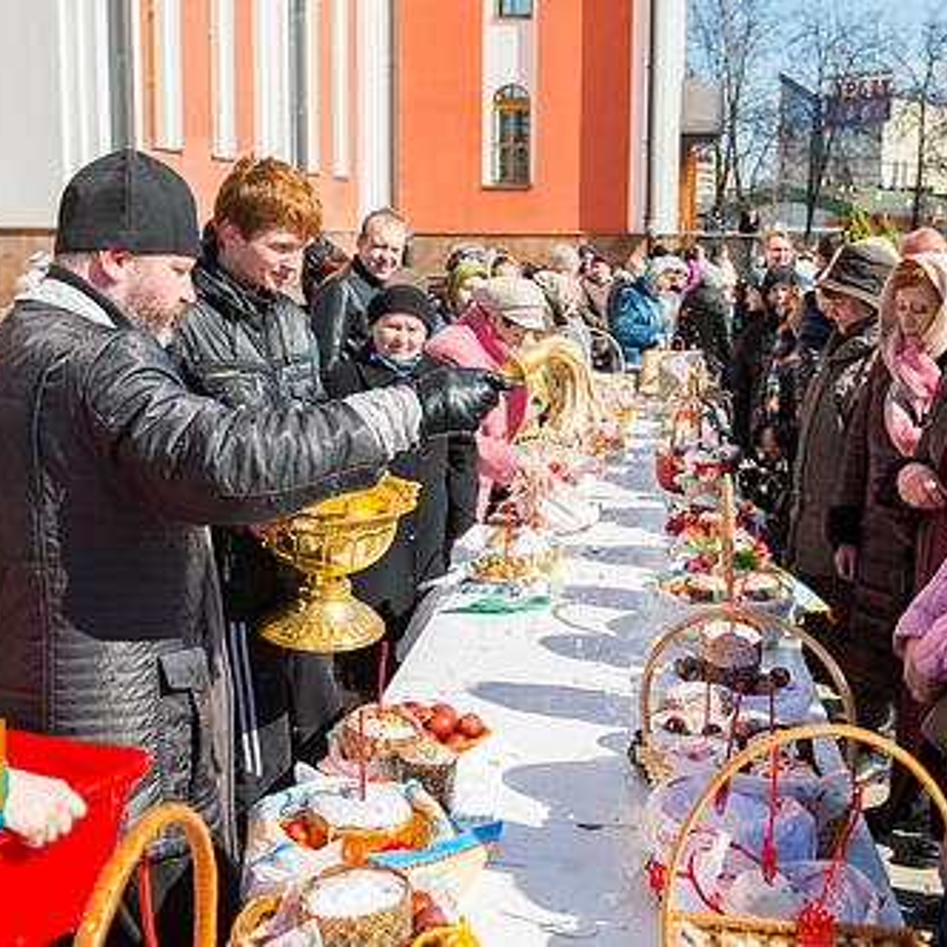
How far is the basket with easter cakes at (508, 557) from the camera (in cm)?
368.0
